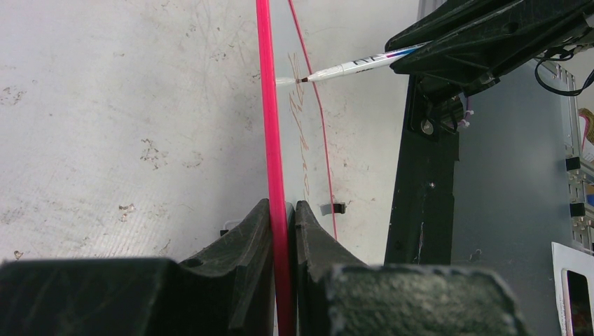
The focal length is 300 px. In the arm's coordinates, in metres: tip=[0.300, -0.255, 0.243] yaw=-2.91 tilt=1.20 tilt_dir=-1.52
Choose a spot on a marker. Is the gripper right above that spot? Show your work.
Marker: at (382, 59)
Going straight down, the gripper lands at: (208, 234)
Offset right in the image ~ 0.092 m
Offset up in the image ~ 0.129 m
Image right, in the arm's axes = (cos(yaw), sin(yaw)) = (cos(-2.91), sin(-2.91)) = (-0.973, -0.230)
Image up, in the arm's axes = (-sin(yaw), cos(yaw)) = (0.230, -0.973)
Move = offset right * image right + offset up * image up = 0.092 * (-0.973, -0.230) + 0.129 * (0.230, -0.973) = (-0.060, -0.147) m
Target = tip + move = (0.300, -0.255) + (-0.060, -0.147) = (0.240, -0.402) m
Distance to move = sqrt((-0.060)**2 + (-0.147)**2) = 0.159 m
Lined up (within 0.02 m)? 0.159 >= 0.02, so no
